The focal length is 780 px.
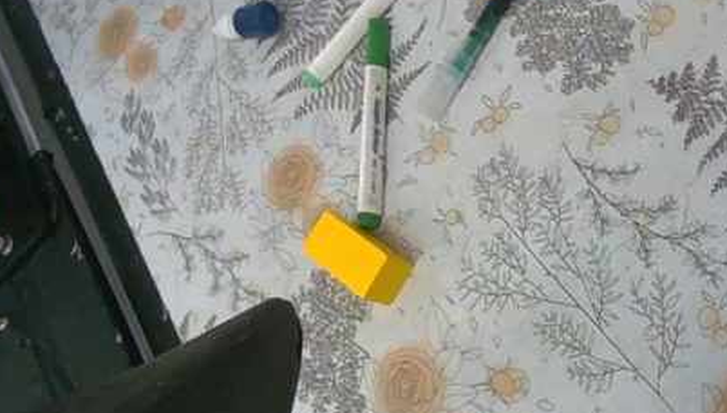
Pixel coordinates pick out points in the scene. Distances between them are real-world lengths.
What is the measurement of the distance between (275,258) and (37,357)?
194 mm

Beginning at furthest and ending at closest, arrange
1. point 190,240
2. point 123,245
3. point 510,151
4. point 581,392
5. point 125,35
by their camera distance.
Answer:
1. point 125,35
2. point 123,245
3. point 190,240
4. point 510,151
5. point 581,392

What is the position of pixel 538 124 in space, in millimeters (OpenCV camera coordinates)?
(88, -42, 389)

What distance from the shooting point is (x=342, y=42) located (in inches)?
18.37

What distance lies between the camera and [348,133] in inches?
18.08

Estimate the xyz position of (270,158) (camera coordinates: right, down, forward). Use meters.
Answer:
(-0.053, -0.028, 0.489)

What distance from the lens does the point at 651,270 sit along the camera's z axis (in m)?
0.336

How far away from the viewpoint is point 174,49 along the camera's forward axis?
566 millimetres

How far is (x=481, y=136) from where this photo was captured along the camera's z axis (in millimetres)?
406

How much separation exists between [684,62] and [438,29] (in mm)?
144

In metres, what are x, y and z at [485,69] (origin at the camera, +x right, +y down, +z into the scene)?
(0.066, -0.073, 0.416)

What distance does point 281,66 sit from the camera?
50.5cm

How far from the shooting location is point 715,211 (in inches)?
12.82

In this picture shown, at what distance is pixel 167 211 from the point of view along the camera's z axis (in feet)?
1.732

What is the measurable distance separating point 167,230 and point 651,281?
312 millimetres

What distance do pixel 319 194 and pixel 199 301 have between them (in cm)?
9.9

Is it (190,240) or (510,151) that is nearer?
(510,151)

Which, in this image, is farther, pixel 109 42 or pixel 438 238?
pixel 109 42

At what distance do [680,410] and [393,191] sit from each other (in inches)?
7.52

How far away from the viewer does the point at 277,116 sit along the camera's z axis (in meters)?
0.495

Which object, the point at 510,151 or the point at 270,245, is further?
the point at 270,245

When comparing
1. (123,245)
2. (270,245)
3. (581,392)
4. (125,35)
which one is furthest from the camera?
(125,35)

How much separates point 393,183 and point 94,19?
1.025ft
